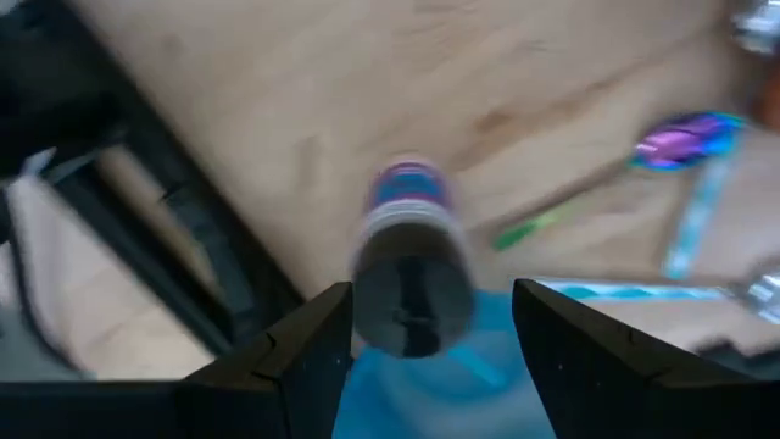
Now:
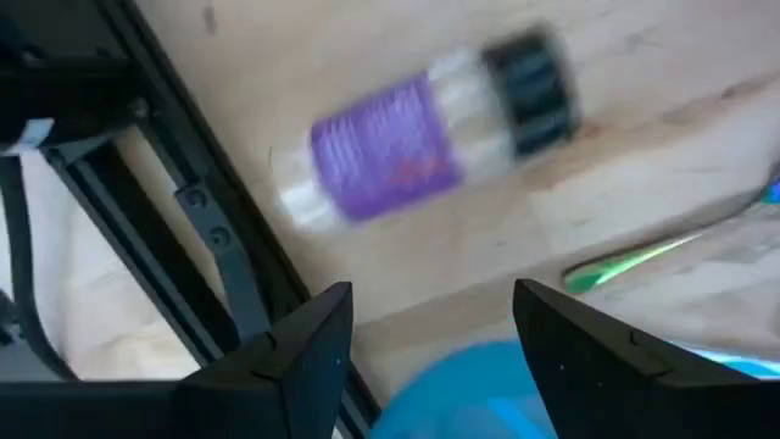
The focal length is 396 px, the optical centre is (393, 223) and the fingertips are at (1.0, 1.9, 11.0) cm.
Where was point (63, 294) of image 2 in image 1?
[62, 298]
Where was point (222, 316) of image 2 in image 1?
[210, 298]
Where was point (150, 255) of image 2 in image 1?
[141, 253]
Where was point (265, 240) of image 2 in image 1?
[238, 228]
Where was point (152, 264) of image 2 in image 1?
[143, 260]
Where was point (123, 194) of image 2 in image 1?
[111, 202]
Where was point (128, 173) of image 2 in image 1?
[112, 184]
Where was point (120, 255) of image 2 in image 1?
[112, 256]
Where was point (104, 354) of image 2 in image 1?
[103, 346]
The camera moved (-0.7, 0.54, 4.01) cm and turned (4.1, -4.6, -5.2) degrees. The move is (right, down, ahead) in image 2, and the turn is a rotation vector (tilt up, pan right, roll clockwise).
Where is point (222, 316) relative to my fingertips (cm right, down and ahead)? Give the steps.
In image 1: (210, 298)
Lens distortion: small
Corrected for the turn = (210, 298) rotated by (-4.1, 4.6, 5.2) degrees = (238, 309)
Parallax in x = 238 - 222 = 16 px
Pixels from centre = 238 - 393 = -155 px
Depth = (focal length · move right - pixels from centre · move ahead) / parallax = (396 · (-0.7) - (-155) · 4.01) / 16 = (-277.2 - (-621.55)) / 16 = 344.35 / 16 = 21.5 cm
Right of the camera = (x - centre x) · depth / focal length = (222 - 393) · 21.5 / 396 = -9.3 cm
Down from the camera = (y - centre y) · depth / focal length = (316 - 223) · 21.5 / 396 = 5.0 cm
From the fingertips = (right, down, depth) - fingertips = (-9.3, 5.0, 21.5) - (1.0, 1.9, 11.0) = (-10.3, 3.1, 10.5) cm
Is that point where the fingertips would close? no
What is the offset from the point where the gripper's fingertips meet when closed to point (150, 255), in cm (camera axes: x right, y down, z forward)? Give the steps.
In image 1: (141, 253)
Lens distortion: small
Corrected for the turn = (141, 253) rotated by (-4.1, 4.6, 5.2) degrees = (179, 259)
Parallax in x = 179 - 150 = 29 px
Pixels from centre = 179 - 393 = -214 px
Depth = (focal length · move right - pixels from centre · move ahead) / parallax = (396 · (-0.7) - (-214) · 4.01) / 29 = (-277.2 - (-858.14)) / 29 = 580.94 / 29 = 20.0 cm
Right of the camera ≈ -12.4 cm
Down from the camera ≈ 1.7 cm
From the fingertips = (right, down, depth) - fingertips = (-12.4, 1.7, 20.0) - (1.0, 1.9, 11.0) = (-13.4, -0.2, 9.0) cm
Is that point where the fingertips would close? no
